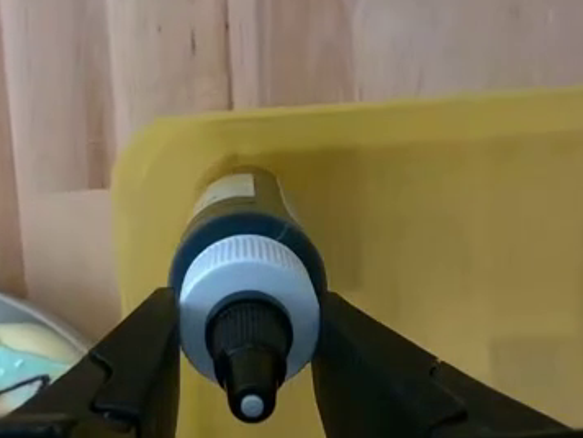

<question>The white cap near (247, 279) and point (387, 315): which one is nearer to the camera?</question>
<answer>the white cap near (247, 279)</answer>
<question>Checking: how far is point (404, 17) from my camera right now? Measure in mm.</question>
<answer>194 mm</answer>
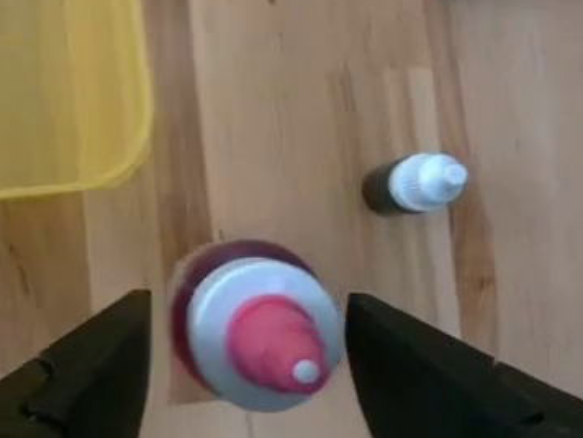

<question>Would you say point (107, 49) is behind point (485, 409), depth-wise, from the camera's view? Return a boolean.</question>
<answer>true</answer>
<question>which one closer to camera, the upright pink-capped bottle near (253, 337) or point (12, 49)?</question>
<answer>the upright pink-capped bottle near (253, 337)</answer>
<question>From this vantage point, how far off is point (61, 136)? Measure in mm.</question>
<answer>174 mm</answer>
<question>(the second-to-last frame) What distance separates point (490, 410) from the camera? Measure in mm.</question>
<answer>66 mm</answer>
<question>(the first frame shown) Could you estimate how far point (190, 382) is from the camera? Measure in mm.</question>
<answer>203 mm</answer>
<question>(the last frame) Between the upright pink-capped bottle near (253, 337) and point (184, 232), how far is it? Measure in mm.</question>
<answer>105 mm</answer>
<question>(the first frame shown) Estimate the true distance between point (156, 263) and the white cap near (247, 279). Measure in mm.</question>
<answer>114 mm</answer>
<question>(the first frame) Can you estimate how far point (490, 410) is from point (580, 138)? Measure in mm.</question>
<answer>158 mm</answer>
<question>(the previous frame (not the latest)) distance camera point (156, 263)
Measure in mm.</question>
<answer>200 mm</answer>
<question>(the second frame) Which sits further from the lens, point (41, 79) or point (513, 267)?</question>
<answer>point (513, 267)</answer>
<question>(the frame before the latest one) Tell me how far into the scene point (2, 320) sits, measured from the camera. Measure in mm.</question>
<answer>185 mm</answer>
